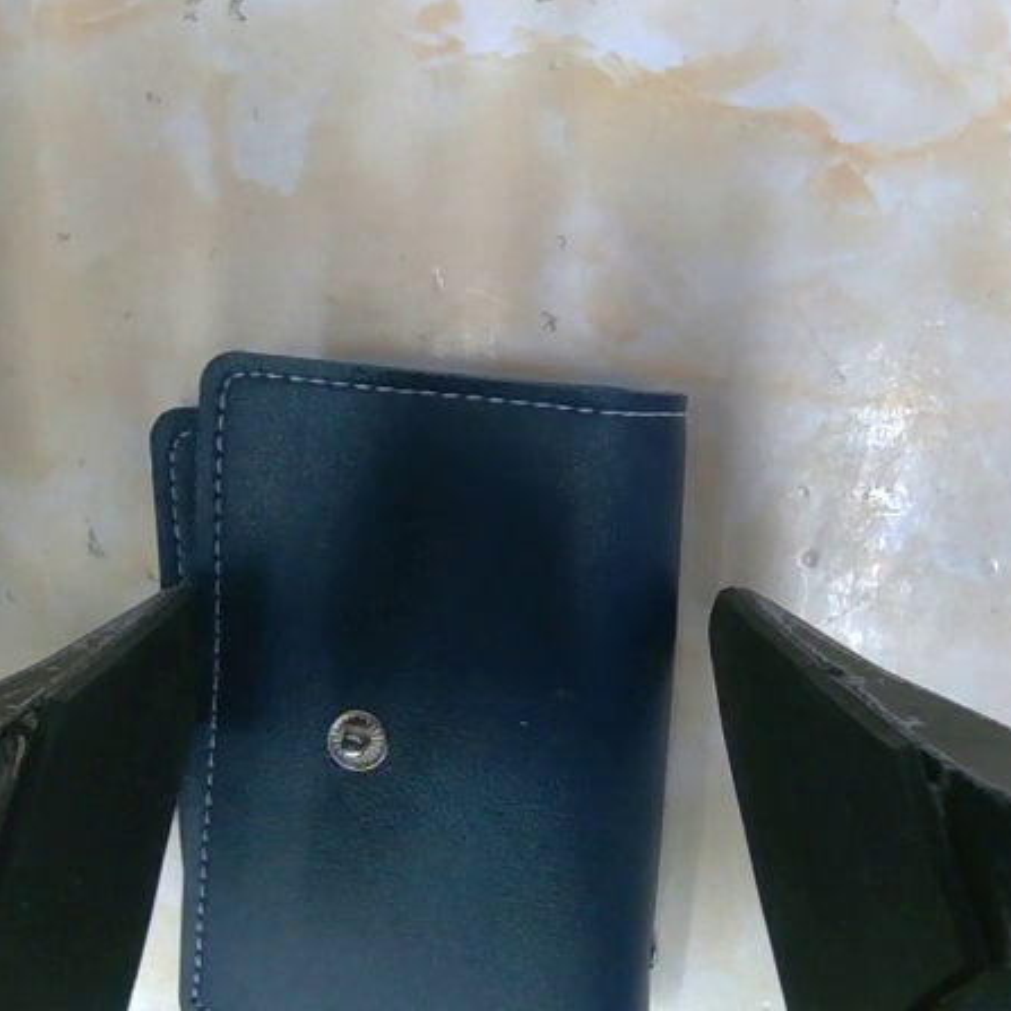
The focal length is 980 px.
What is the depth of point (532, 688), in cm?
13.8
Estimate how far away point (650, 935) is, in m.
0.150
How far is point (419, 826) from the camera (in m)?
0.142
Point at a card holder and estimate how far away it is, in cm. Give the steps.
Location: (421, 519)
Edge pixels: (202, 681), (670, 681)
Size in pixels = 670 - 202 = 468 px
Physical size ≈ 6.8 cm
Distance = focal length · physical size / size in pixels = 980 · 6.8 / 468 = 14.2 cm
